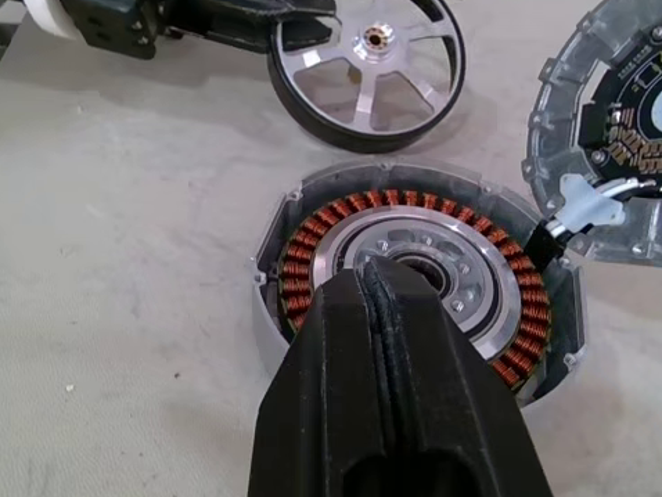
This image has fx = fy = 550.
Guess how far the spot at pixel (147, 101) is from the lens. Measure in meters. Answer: 0.232 meters
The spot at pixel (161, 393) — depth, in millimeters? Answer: 147 millimeters
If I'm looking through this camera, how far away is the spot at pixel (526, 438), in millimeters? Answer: 62 millimeters
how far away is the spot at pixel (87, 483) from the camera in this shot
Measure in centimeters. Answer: 13.0 centimeters
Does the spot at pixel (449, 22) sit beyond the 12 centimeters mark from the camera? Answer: yes
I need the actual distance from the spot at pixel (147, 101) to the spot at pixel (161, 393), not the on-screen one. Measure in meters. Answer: 0.138 meters
